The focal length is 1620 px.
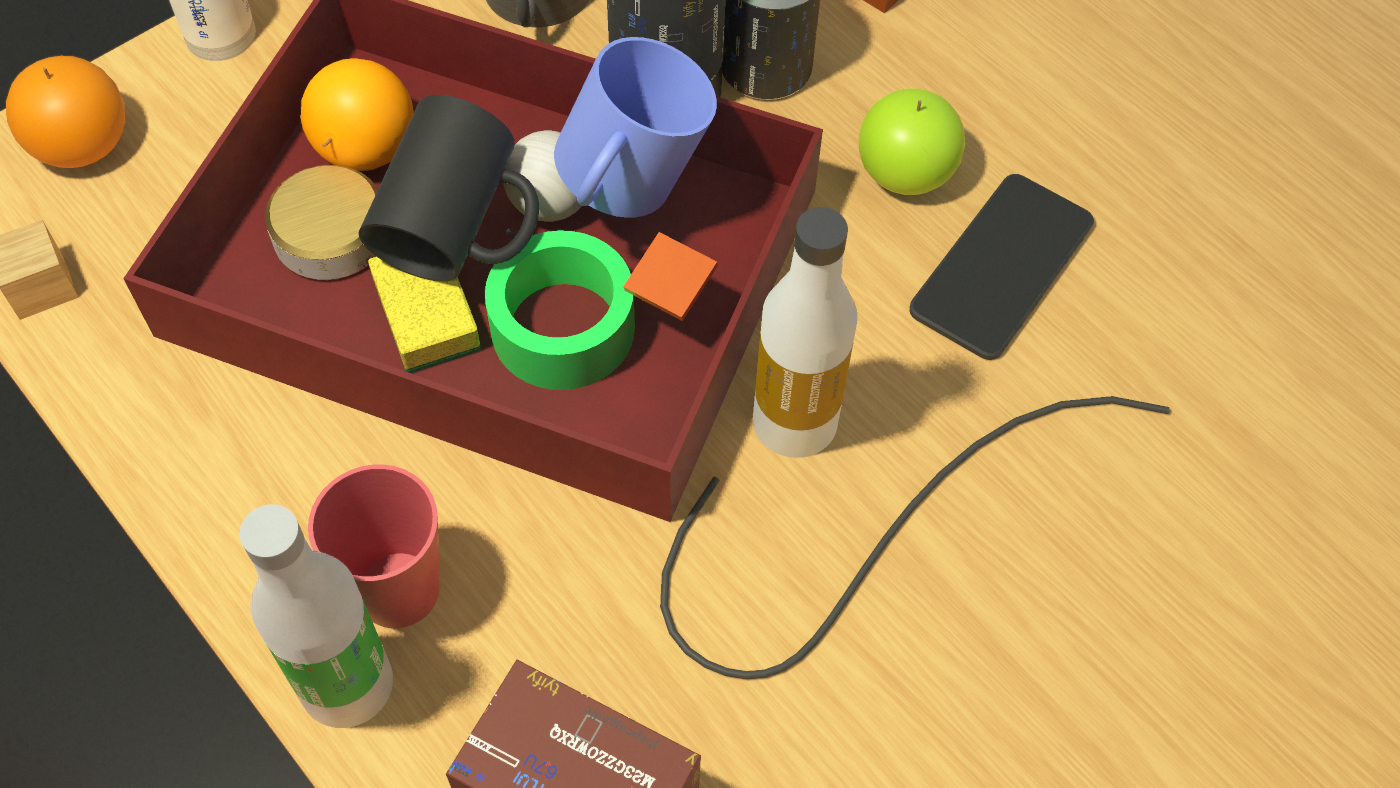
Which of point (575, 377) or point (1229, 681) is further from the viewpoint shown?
point (575, 377)

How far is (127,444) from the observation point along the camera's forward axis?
1.121 metres

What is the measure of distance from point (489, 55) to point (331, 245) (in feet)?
0.659

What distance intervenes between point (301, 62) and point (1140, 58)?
665mm

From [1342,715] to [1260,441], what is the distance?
20.0 cm

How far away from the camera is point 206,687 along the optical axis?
5.809 ft

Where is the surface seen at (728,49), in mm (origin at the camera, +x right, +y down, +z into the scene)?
(22, -267, 1254)

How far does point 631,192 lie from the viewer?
1.135 metres

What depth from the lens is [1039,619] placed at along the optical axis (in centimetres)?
106.8

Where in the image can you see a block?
(33, 271)

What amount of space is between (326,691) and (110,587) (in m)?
0.970

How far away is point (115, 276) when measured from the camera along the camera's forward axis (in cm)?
119.0

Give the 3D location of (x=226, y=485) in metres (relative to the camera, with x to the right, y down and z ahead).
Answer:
(-0.324, 0.063, 1.107)

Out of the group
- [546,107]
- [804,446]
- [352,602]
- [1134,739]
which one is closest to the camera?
[352,602]

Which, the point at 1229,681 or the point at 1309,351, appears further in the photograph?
the point at 1309,351

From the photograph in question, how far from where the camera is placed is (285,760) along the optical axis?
5.682 feet

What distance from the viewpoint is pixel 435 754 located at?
101.6 cm

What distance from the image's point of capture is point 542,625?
1060 mm
